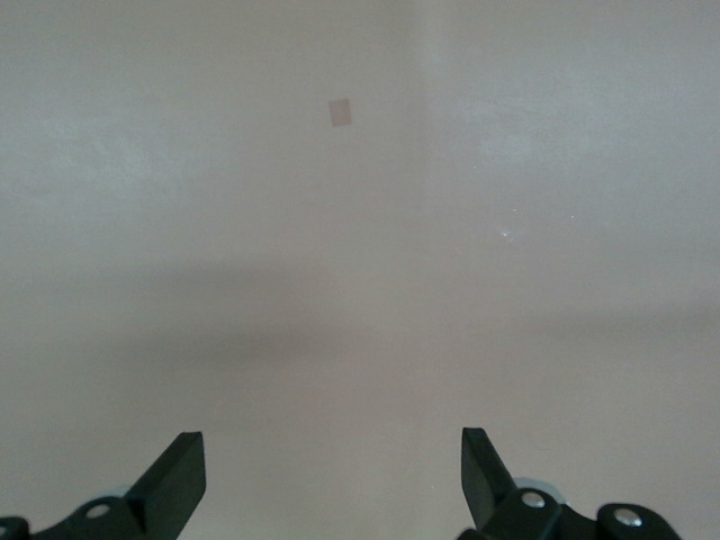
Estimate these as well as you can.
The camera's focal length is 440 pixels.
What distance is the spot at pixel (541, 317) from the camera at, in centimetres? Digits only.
54.9

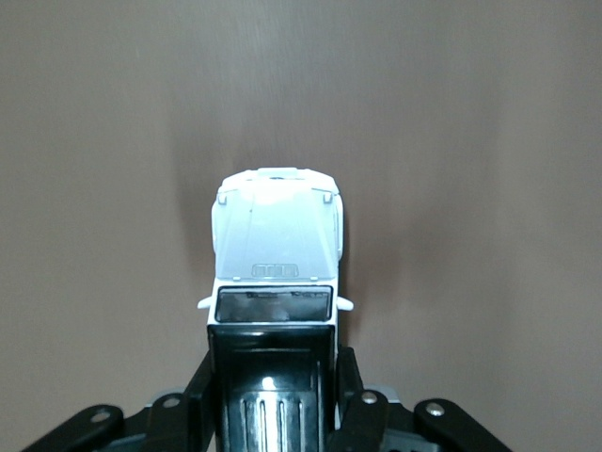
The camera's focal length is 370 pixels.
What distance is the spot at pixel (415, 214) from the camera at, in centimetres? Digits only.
15.8

